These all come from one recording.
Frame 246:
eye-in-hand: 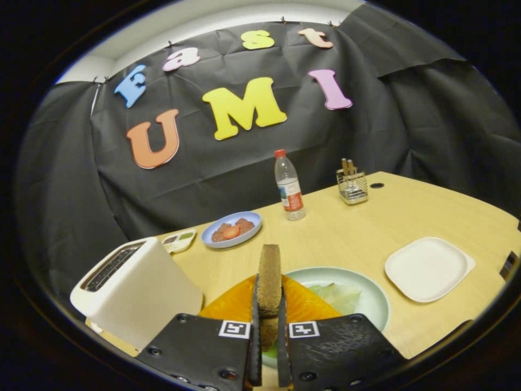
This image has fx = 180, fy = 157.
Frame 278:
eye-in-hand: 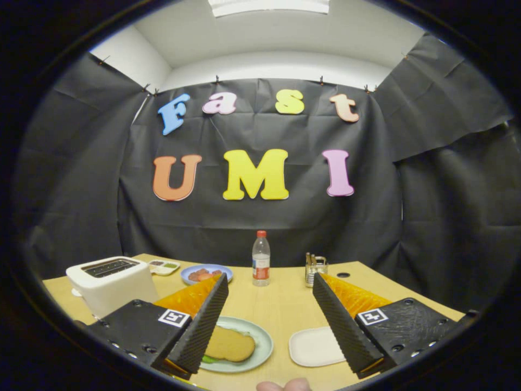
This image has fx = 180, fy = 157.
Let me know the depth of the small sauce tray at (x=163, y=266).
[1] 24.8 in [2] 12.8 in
[1] 24.8 in

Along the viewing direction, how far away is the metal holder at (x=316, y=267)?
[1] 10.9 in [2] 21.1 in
[2] 21.1 in

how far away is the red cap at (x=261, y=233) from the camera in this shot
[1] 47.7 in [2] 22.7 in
[2] 22.7 in

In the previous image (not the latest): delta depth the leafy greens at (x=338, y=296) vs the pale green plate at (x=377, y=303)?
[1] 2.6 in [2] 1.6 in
[2] 1.6 in

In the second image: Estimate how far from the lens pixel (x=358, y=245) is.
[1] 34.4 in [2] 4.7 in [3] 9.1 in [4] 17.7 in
[1] 34.4 in

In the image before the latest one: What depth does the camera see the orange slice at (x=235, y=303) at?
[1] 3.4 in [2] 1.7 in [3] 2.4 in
[1] 3.4 in

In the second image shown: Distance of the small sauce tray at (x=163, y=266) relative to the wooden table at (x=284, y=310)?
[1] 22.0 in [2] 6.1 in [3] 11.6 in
[1] 22.0 in

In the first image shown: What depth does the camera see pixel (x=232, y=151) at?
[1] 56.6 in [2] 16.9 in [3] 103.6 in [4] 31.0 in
[4] 31.0 in

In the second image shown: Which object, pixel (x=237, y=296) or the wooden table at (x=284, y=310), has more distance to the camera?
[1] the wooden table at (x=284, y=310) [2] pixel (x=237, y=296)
[2] pixel (x=237, y=296)

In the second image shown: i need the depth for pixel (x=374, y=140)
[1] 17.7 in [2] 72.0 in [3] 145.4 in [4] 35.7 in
[4] 35.7 in

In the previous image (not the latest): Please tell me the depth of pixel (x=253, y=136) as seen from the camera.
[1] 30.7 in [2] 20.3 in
[1] 30.7 in

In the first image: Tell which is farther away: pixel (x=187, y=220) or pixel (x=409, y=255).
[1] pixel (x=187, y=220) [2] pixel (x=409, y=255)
[1] pixel (x=187, y=220)

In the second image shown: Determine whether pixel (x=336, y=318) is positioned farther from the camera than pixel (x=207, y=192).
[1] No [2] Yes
[1] No

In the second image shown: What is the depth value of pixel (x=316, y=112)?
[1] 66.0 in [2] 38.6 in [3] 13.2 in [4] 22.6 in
[2] 38.6 in

